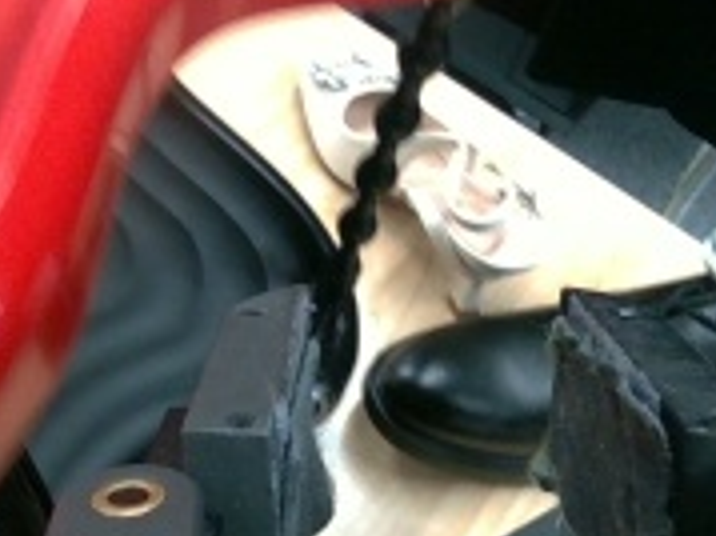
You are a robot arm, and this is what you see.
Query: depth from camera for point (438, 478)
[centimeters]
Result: approx. 45 cm
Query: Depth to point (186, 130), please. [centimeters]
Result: approx. 36 cm
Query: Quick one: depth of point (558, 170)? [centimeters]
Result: approx. 62 cm
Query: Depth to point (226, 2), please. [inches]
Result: approx. 6 in
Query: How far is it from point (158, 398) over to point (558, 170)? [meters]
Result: approx. 0.38 m
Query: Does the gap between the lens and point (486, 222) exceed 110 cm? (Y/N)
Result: N
